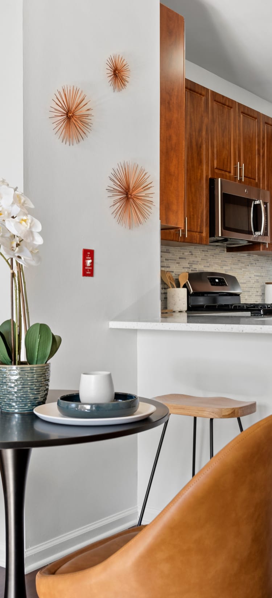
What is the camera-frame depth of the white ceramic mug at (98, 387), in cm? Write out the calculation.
Edges: (79, 388), (114, 388)
Physical span parallel to the image plane ≈ 8.4 cm
Span in the image = 114 − 79 = 35 px
Focal length ≈ 560 px
Depth = focal length × physical span ÷ span in the image = 560 × 8.4 ÷ 35 = 134.4 cm
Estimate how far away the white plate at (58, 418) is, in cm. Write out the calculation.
Edges: (33, 412), (155, 412)
Physical span parallel to the image plane ≈ 28.4 cm
Span in the image = 155 − 33 = 122 px
Depth = focal length × physical span ÷ span in the image = 560 × 28.4 ÷ 122 = 130.4 cm
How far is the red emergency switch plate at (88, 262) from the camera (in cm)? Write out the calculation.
Edges: (88, 249), (87, 277)
Physical span parallel to the image plane ≈ 12.8 cm
Span in the image = √((88 − 87)² + (277 − 249)²) = 28 px
Depth = focal length × physical span ÷ span in the image = 560 × 12.8 ÷ 28 = 256.0 cm
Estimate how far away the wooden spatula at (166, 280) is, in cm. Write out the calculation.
Edges: (163, 270), (170, 288)
Physical span parallel to the image plane ≈ 14.6 cm
Span in the image = √((170 − 163)² + (288 − 270)²) = 19 px
Depth = focal length × physical span ÷ span in the image = 560 × 14.6 ÷ 19 = 430.3 cm
